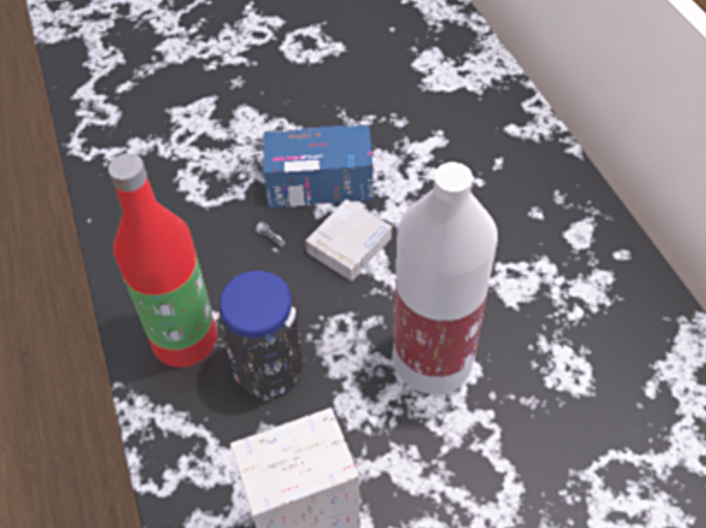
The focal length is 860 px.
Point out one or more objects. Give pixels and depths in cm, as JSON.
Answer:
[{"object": "box", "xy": [301, 489], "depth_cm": 71.9}, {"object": "bottle", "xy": [441, 283], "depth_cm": 76.5}, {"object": "jar", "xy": [261, 333], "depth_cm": 83.3}]

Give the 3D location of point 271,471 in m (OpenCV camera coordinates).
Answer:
(-0.068, 0.172, 0.727)

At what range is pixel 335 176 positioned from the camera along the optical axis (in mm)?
1049

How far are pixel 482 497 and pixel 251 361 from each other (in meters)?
0.27

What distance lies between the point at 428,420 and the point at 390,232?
9.39 inches

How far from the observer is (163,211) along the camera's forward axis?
800mm

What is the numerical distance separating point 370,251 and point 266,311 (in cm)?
22.0

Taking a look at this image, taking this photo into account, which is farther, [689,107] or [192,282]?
[689,107]

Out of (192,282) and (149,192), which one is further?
(192,282)

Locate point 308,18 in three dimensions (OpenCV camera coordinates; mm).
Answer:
(-69, -379, 1299)

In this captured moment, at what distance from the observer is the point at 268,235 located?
41.52 inches

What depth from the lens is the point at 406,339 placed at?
2.870 feet

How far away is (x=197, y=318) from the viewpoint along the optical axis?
0.91 meters

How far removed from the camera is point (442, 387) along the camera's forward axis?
3.052 feet

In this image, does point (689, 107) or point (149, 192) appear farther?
point (689, 107)

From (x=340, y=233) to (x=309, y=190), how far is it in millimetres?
76

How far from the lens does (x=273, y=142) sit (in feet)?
3.48

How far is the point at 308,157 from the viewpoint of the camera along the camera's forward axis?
1044 millimetres
